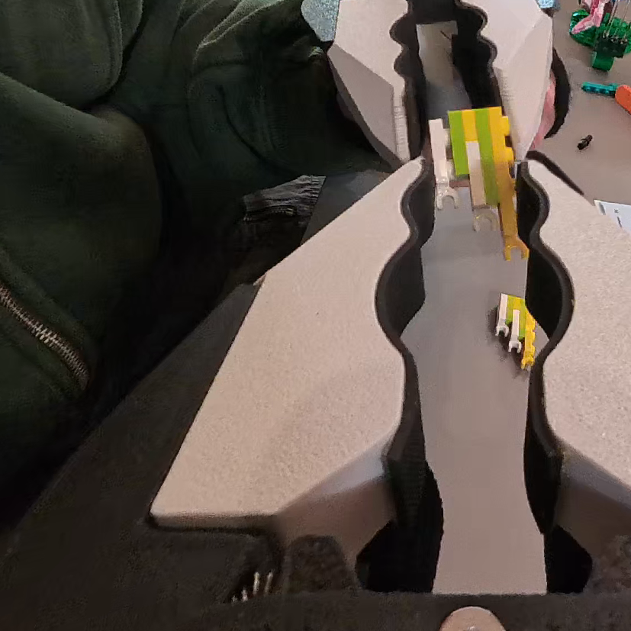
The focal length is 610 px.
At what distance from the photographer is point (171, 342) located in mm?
445

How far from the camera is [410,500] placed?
0.081m

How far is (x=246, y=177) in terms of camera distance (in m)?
0.361

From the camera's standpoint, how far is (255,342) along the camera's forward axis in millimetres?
92

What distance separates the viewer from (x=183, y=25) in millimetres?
343

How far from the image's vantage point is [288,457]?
0.076 metres

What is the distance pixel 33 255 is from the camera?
0.291 meters

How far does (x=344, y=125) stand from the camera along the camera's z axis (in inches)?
12.06

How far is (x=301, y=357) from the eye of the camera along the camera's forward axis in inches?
3.46
